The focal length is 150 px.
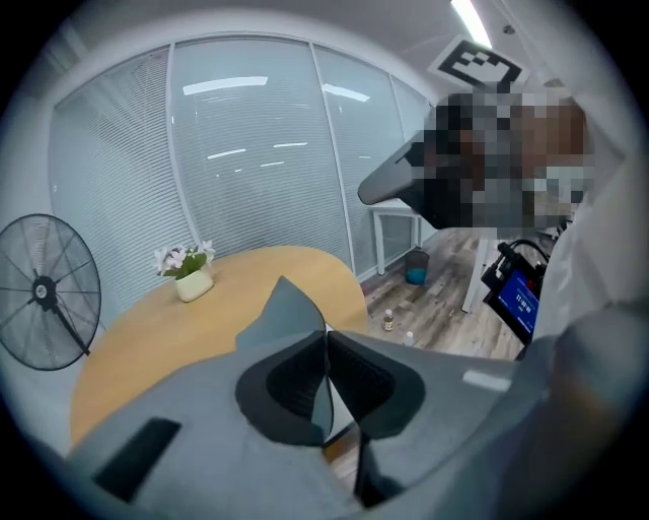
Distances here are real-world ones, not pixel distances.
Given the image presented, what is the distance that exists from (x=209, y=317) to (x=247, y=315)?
4.51 inches

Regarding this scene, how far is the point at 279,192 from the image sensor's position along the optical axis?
3.130 ft

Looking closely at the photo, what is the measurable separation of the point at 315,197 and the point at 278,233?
1.267 feet

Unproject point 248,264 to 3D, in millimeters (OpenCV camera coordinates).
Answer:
(-314, 32, 594)

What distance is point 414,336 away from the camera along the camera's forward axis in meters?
0.89

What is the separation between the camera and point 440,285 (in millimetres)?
1259

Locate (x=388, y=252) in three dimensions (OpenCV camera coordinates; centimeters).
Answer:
(75.4, -5.2, 172.6)

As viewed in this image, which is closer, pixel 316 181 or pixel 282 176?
pixel 282 176

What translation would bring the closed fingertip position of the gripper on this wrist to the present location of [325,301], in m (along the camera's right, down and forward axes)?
(-0.008, 0.039, 0.199)

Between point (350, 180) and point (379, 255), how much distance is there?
0.82 metres

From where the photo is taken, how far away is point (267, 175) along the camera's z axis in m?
0.88

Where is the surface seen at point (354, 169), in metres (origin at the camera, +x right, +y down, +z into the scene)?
(0.257, -0.765, 1.218)

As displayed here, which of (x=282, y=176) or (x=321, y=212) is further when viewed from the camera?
(x=321, y=212)

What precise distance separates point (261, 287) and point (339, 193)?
104.4cm

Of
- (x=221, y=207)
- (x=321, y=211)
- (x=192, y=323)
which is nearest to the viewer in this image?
(x=192, y=323)

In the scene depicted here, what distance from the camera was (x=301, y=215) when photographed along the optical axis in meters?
1.08

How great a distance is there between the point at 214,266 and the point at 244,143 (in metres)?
0.75

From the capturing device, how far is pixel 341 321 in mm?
250

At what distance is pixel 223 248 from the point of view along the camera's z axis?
852mm

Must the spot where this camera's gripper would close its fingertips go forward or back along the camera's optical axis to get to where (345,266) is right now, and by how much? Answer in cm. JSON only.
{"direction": "forward", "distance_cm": 32.5}

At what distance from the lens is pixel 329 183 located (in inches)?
44.41

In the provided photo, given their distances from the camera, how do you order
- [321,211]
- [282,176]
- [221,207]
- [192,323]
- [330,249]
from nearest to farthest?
[192,323], [221,207], [282,176], [321,211], [330,249]

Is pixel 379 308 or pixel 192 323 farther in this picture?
pixel 379 308

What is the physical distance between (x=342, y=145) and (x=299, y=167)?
1.467 ft

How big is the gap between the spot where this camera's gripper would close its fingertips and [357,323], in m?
0.15

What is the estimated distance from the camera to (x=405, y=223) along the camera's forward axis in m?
1.81

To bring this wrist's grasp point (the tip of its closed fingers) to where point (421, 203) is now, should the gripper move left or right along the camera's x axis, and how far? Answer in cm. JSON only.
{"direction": "right", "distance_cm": 8.8}
